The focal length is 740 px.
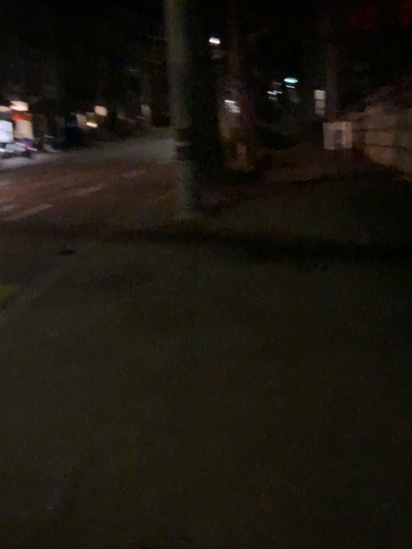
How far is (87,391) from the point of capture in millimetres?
4511

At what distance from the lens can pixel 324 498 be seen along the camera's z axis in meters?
2.96

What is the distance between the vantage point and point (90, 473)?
10.9ft

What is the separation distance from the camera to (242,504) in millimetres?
2962

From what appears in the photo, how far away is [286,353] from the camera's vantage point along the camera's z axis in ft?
16.3

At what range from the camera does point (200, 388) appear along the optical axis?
4.44 meters

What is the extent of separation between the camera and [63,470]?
11.2 feet

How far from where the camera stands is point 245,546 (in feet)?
8.71

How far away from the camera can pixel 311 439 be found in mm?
3557
